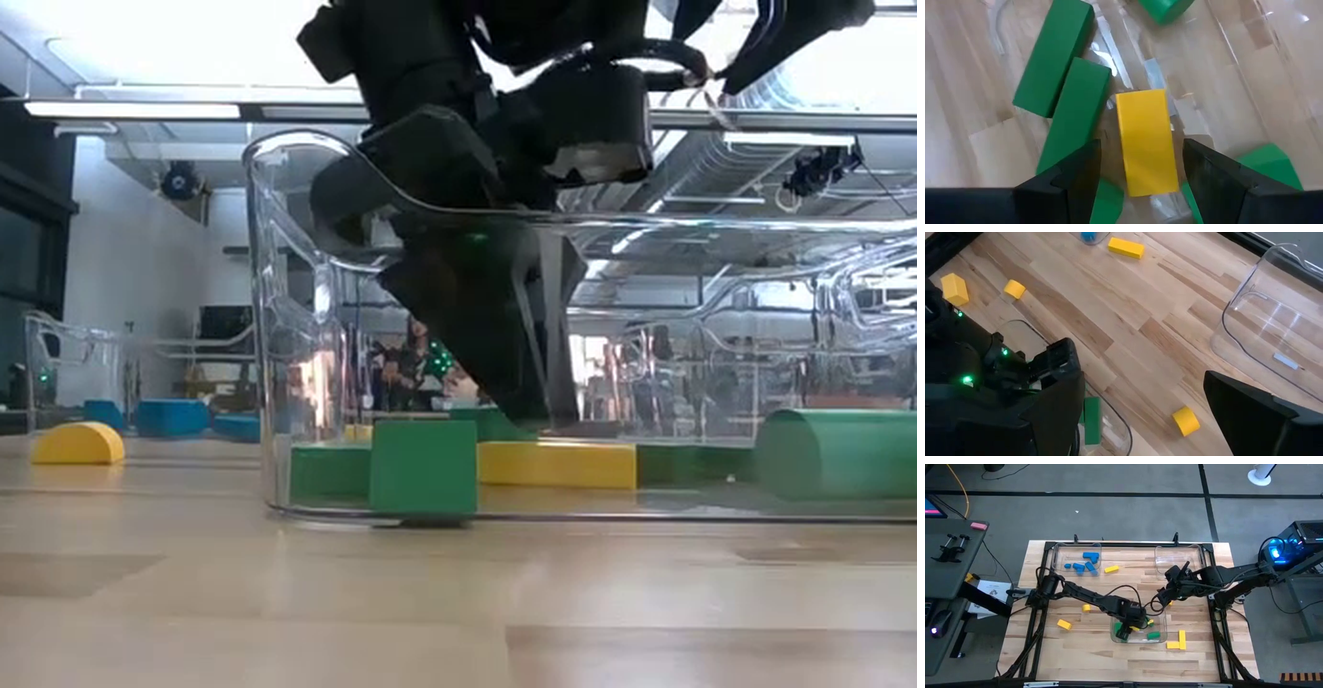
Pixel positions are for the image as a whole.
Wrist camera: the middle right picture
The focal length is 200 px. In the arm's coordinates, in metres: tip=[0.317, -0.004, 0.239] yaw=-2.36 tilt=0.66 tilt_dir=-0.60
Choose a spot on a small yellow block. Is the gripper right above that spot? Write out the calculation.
Small yellow block: pixel (1187, 420)
Where the gripper would land: (1156, 396)
Gap right in the picture ~ 0.047 m
Gap up in the picture ~ -0.038 m
Picture right, in the arm's axes = (cos(yaw), sin(yaw)) = (cos(-2.36), sin(-2.36)) = (-0.710, -0.704)
Picture up, in the arm's axes = (-sin(yaw), cos(yaw)) = (0.704, -0.710)
Move = gap right * picture right + gap up * picture up = 0.047 * (-0.710, -0.704) + (-0.038) * (0.704, -0.710) = (-0.060, -0.006) m
New position = tip + move = (0.317, -0.004) + (-0.060, -0.006) = (0.257, -0.010) m
Length of the move = sqrt((-0.060)**2 + (-0.006)**2) = 0.060 m
Lined up (within 0.02 m)? 0.060 >= 0.02, so no
